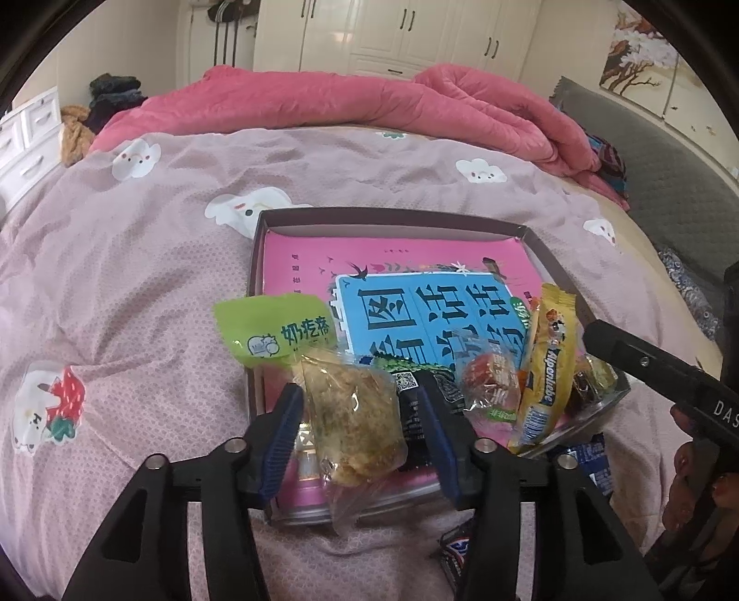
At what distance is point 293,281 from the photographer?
0.212m

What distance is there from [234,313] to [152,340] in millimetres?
92

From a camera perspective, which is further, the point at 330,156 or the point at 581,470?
the point at 330,156

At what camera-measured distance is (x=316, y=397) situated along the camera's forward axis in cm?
11.8

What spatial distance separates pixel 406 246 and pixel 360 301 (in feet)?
0.279

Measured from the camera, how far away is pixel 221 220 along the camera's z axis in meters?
0.238

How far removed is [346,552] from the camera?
0.106 metres

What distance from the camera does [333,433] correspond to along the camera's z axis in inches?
4.35

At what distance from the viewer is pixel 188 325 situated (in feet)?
0.568

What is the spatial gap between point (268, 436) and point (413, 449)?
0.083 m

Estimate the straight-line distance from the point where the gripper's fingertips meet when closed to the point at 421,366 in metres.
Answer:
0.053

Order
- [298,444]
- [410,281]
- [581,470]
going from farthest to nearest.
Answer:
[410,281] > [298,444] > [581,470]

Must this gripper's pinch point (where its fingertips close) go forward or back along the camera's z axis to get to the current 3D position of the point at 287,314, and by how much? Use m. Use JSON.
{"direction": "forward", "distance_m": 0.026}

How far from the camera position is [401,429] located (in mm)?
125

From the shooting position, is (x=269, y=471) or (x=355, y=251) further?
(x=355, y=251)

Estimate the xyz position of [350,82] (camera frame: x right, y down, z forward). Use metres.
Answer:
(-0.030, -0.535, 0.492)

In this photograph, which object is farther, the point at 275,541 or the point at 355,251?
the point at 355,251

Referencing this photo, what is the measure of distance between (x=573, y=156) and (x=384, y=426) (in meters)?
1.198

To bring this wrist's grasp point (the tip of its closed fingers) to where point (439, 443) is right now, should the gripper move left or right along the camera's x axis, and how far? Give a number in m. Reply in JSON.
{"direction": "right", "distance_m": 0.025}

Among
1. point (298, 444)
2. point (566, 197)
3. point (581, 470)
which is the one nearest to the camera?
point (581, 470)

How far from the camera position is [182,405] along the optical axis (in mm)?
140

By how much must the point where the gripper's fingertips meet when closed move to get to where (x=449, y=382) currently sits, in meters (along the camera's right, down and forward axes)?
(0.050, 0.004, 0.028)

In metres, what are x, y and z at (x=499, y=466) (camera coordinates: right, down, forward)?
(0.038, 0.042, 0.065)

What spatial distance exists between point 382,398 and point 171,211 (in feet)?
0.923

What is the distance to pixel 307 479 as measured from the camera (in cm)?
13.2

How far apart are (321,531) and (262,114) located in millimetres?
627

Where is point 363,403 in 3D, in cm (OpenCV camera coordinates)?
(0.0, 3.7, 11.8)
